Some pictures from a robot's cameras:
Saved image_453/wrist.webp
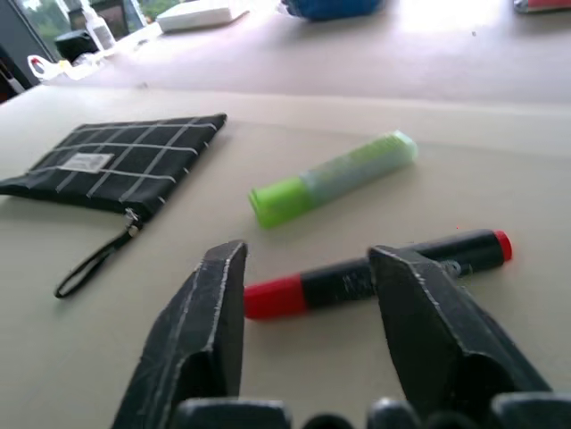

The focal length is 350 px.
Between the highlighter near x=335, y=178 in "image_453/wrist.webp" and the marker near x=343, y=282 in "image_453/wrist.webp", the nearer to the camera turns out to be the marker.
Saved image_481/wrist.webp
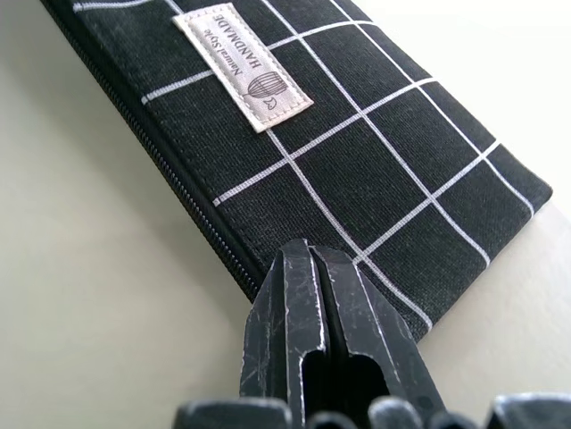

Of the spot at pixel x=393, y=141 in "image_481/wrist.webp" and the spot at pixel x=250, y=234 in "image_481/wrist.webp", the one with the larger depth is the spot at pixel x=393, y=141 in "image_481/wrist.webp".
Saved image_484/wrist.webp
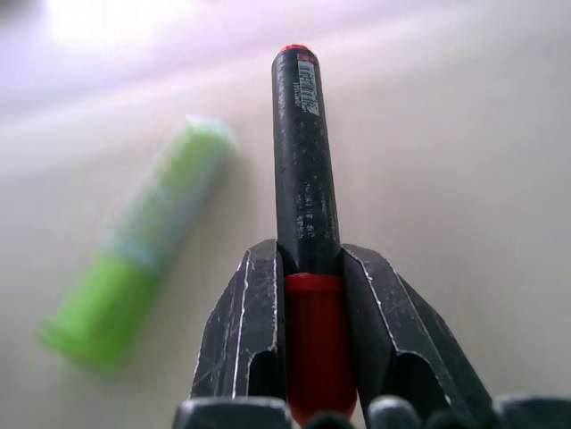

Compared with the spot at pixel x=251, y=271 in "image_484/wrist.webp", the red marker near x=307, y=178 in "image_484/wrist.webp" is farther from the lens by 2.3 cm.
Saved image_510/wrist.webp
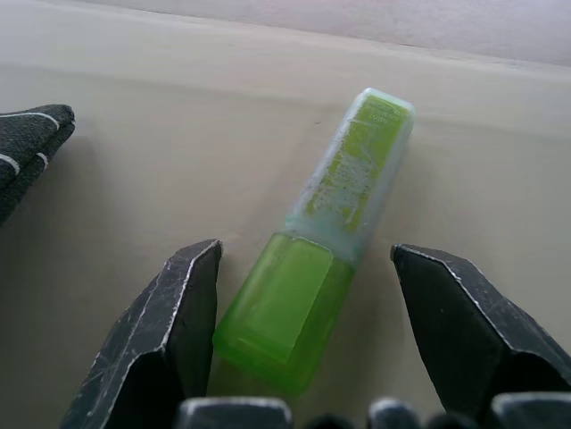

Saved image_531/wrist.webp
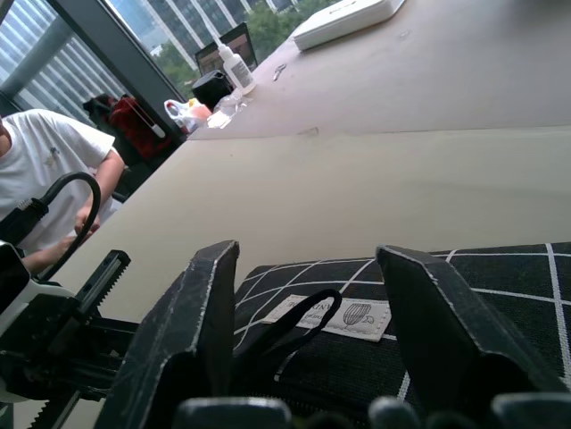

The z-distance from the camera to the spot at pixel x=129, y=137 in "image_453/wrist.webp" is 34.0 cm.
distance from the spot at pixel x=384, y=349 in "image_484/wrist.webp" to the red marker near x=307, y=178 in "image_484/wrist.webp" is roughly 5.2 cm
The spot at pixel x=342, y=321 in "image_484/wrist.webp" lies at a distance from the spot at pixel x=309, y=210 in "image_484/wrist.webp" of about 3.0 cm.
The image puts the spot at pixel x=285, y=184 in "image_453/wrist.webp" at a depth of 21.4 cm.
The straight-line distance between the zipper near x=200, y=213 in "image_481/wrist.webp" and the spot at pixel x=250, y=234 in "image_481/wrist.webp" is 1.7 cm.
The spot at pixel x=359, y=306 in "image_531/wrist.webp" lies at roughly 16.3 cm from the camera.
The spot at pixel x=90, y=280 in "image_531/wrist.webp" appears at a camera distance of 21.0 cm.
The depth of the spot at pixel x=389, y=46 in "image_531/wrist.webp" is 41.9 cm.
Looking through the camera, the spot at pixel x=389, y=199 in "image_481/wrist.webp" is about 11.9 cm away.
